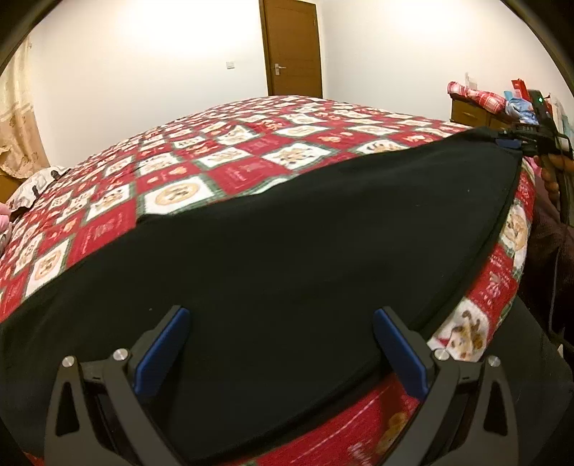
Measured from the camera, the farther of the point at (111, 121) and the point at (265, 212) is the point at (111, 121).
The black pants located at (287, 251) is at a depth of 13cm.
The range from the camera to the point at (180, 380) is 8cm.
